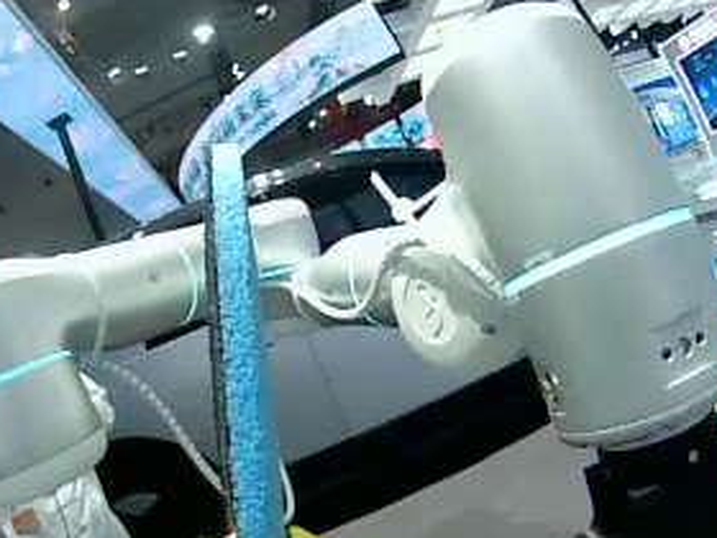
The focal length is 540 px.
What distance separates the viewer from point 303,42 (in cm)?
633.3

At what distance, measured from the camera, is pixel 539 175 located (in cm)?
20.8

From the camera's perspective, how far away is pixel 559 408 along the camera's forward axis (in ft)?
0.723

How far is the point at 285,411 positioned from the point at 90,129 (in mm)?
4856

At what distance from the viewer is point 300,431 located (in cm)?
262.2

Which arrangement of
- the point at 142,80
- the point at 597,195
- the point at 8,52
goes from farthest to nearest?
the point at 142,80 > the point at 8,52 > the point at 597,195

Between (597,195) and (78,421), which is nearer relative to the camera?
(597,195)

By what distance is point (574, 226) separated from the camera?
20.1 cm

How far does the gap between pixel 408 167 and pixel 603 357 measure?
2.690 meters

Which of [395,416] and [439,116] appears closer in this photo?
[439,116]

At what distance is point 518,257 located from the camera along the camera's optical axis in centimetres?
22.3

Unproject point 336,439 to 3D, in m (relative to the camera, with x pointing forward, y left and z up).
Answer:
(2.646, 0.099, -0.854)

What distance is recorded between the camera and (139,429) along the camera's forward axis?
245.1 centimetres

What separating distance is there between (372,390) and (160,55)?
5043mm

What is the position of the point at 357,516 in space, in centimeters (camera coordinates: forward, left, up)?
(255.5, -2.2, -124.3)

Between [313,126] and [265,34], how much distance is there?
135.6 centimetres

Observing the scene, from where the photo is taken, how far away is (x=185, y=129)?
652.3 centimetres

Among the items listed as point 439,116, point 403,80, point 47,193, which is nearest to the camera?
point 439,116

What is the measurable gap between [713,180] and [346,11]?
194.73 inches

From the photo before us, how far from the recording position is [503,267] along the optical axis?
23.4cm

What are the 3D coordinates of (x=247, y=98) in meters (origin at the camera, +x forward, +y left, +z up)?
(6.359, 1.302, 2.119)

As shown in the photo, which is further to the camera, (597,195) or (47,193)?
(47,193)

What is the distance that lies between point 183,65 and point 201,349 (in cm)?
476.2
